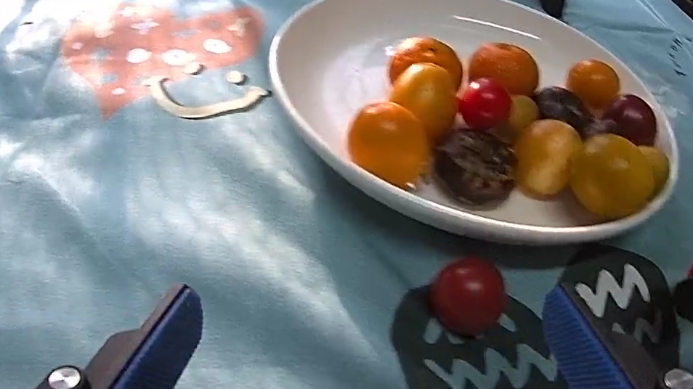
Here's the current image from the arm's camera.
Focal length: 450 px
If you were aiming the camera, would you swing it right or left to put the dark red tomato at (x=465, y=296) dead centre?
Right.
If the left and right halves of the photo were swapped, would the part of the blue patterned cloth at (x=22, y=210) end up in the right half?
Yes.
